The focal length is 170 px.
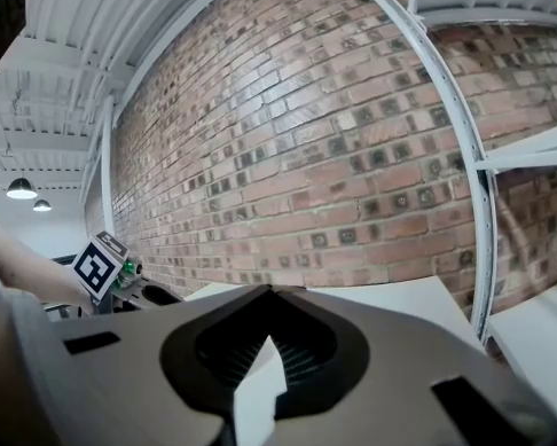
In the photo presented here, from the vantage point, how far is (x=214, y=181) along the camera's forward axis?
25.71 inches

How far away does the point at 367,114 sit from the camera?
1.232 ft

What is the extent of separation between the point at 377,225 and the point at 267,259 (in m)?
0.360

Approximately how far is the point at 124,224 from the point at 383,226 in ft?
6.463

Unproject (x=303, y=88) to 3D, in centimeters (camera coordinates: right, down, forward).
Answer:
(8.0, -40.7, 43.5)

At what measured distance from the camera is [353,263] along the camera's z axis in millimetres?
464

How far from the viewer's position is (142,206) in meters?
1.041

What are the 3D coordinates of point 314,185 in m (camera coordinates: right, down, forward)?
(0.103, -0.106, 0.478)

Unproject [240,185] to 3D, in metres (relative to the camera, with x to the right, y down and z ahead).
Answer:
(-0.137, -0.134, 0.597)

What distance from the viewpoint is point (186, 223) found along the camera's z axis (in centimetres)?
78.7

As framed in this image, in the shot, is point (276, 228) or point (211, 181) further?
point (211, 181)

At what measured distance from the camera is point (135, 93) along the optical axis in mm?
1004

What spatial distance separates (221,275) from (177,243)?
35.0 cm

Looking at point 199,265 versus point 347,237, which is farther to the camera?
point 199,265

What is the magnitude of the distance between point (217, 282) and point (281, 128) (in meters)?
0.677

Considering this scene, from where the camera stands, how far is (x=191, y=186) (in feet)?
2.385

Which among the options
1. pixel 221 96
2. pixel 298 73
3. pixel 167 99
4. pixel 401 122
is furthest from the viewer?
pixel 167 99

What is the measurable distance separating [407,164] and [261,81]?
0.536 m

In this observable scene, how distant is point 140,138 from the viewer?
38.35 inches

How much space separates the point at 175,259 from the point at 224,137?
718 millimetres

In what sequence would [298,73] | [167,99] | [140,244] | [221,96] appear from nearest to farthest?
[298,73], [221,96], [167,99], [140,244]

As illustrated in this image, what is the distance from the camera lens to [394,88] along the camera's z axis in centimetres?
32.6

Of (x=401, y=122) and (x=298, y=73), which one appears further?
(x=298, y=73)
